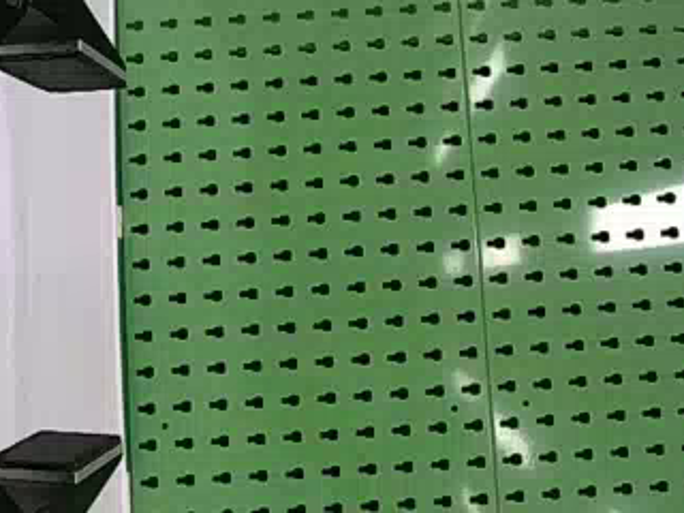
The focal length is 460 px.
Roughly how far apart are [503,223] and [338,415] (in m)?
0.373

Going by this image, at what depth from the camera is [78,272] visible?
57.4 cm

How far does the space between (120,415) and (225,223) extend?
311mm

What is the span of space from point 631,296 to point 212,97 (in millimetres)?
694

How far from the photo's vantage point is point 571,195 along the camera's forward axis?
2.248 ft

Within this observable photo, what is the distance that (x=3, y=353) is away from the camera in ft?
1.514

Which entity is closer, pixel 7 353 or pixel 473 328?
pixel 7 353

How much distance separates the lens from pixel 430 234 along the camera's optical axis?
0.684 meters

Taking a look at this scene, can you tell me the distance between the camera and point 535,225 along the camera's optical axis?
0.683 m

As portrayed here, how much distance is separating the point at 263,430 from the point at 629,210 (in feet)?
2.073

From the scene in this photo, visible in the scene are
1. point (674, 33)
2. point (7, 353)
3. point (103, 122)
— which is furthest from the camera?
point (674, 33)

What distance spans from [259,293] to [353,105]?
31.6cm

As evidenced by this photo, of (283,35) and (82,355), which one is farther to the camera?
(283,35)

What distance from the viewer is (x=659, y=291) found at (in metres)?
0.673

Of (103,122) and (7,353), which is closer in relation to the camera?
(7,353)

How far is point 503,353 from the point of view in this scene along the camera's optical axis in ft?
2.218

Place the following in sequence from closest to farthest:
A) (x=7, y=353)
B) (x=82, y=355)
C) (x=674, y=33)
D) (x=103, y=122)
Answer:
(x=7, y=353) < (x=82, y=355) < (x=103, y=122) < (x=674, y=33)

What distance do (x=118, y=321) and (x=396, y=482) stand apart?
0.462 m

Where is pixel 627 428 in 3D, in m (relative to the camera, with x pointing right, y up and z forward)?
(0.416, -0.251, 0.660)

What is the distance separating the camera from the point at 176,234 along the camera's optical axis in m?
0.687

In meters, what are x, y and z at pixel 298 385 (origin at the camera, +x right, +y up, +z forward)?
(-0.063, -0.188, 0.671)

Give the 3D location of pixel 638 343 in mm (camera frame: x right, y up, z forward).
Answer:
(441, -129, 676)

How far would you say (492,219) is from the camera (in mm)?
684
